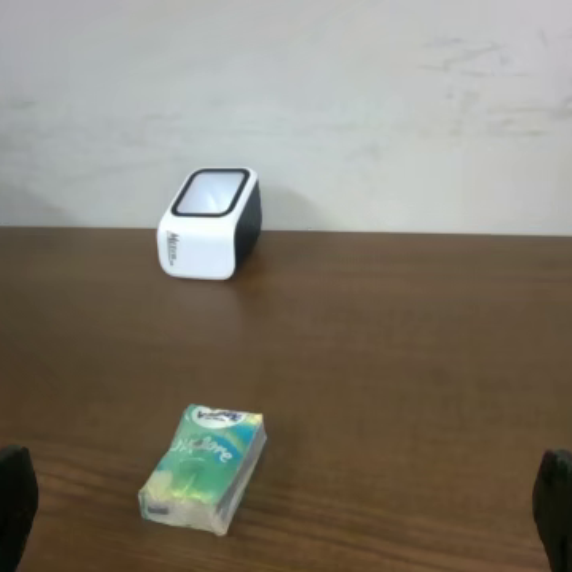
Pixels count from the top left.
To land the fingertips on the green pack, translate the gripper 5.1 centimeters left, 14.6 centimeters down and 13.2 centimeters forward.
